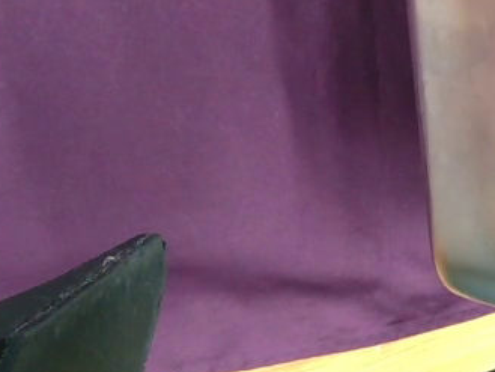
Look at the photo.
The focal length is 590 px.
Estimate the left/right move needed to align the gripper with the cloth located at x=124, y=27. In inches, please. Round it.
That's 3 in to the left.
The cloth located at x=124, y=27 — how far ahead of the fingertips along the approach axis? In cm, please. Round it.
10 cm.
